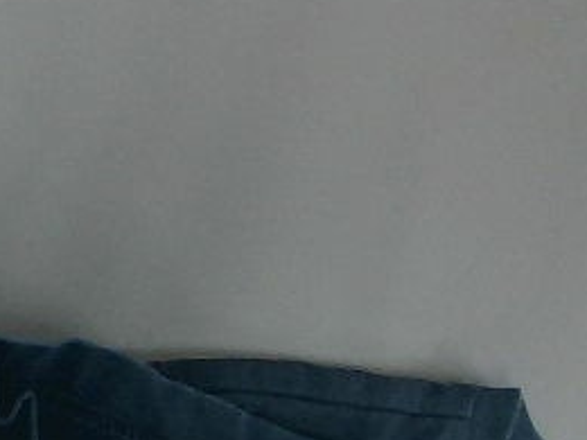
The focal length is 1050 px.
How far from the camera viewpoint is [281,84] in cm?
35.3

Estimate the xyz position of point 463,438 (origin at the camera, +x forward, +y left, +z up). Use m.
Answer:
(0.377, -0.057, -0.075)

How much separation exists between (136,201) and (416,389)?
120 millimetres

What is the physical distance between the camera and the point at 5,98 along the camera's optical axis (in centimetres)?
29.4

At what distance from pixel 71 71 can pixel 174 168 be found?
0.045 m

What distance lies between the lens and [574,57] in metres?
0.436

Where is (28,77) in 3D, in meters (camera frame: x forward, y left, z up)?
(0.299, 0.077, 0.042)

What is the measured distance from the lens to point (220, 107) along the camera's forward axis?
1.108 feet

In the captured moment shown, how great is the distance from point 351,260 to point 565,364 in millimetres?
106

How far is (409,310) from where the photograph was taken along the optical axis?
377 mm

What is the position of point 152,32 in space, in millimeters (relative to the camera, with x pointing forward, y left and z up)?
(326, 44, 59)

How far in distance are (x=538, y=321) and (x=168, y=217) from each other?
6.34 inches

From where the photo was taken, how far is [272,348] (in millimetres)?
342

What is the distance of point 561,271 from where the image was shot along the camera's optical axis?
0.421m

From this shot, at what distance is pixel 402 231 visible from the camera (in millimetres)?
378

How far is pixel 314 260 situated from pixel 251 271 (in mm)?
25

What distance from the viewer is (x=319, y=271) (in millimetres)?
355

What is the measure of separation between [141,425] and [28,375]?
0.038 metres

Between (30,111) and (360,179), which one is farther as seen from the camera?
(360,179)

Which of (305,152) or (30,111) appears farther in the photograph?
(305,152)
